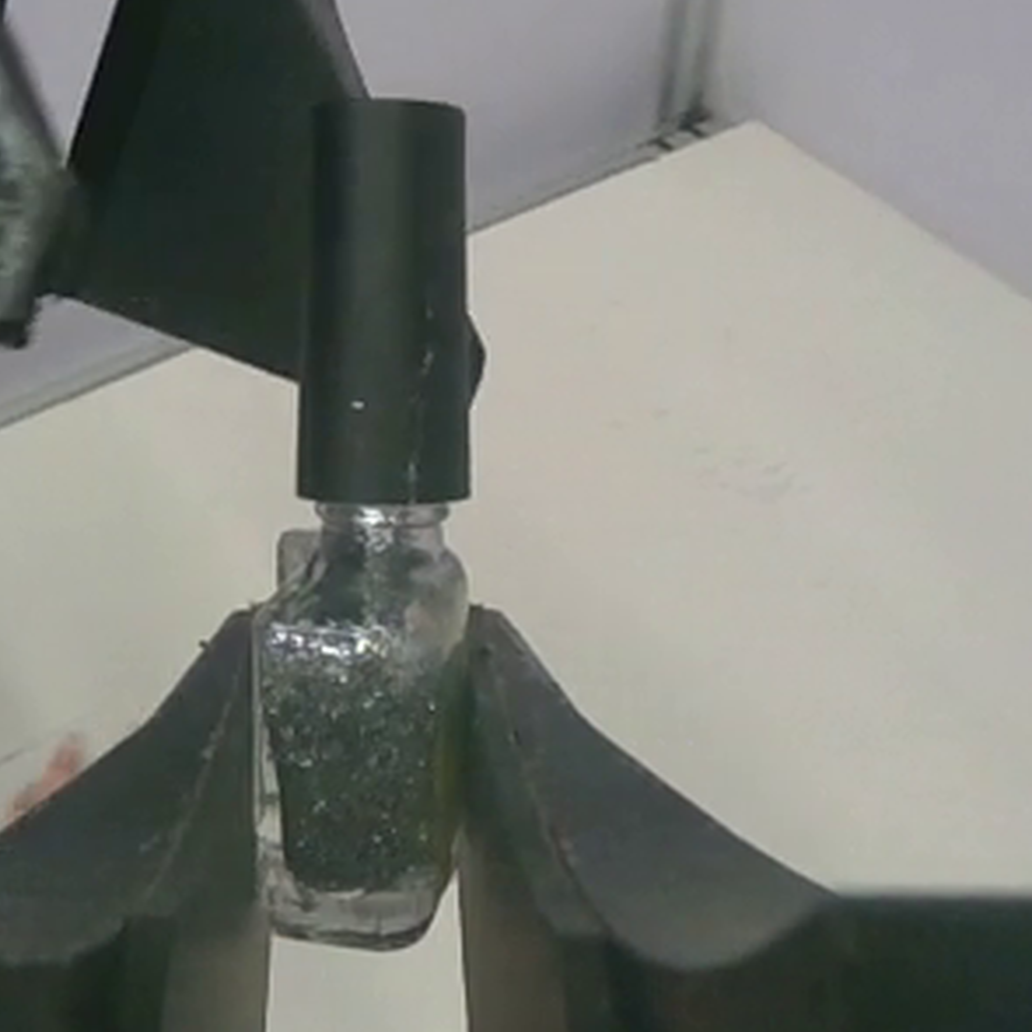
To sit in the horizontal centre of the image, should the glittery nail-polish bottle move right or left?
right

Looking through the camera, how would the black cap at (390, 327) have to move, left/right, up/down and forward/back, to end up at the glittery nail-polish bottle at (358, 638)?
0.3 cm to the left, 2.8 cm down, 0.4 cm back

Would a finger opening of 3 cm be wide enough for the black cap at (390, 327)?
yes

